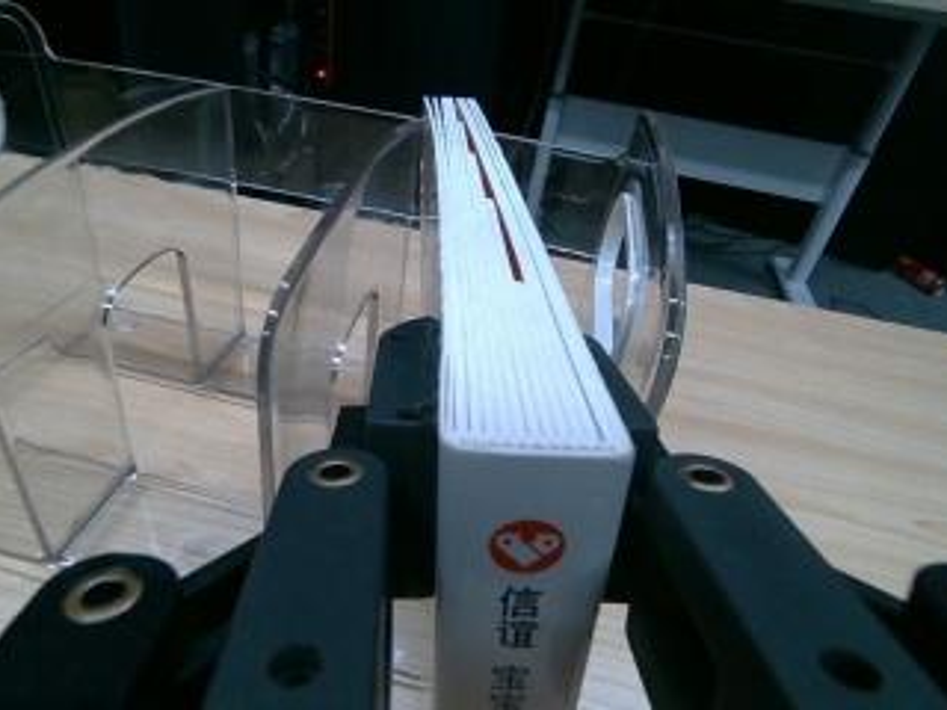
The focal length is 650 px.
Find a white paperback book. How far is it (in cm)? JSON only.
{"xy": [534, 465], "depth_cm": 6.6}
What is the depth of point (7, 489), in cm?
23.9
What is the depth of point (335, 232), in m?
0.162
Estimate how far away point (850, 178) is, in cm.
153.0
